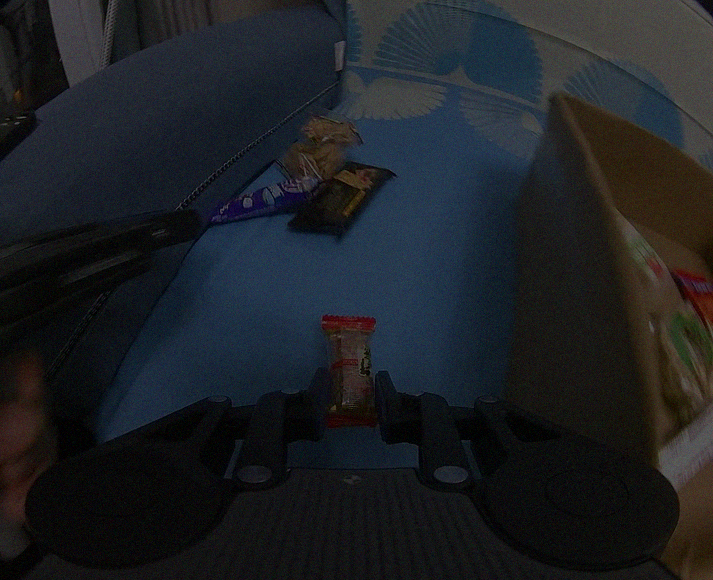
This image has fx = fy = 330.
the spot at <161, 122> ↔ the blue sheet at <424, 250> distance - 245 mm
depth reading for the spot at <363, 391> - 141 mm
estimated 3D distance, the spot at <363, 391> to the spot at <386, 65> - 540 mm
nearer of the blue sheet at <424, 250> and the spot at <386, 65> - the blue sheet at <424, 250>
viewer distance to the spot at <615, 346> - 87 mm
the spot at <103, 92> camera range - 169 mm
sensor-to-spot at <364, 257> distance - 269 mm
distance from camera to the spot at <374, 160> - 360 mm
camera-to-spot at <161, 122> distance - 206 mm
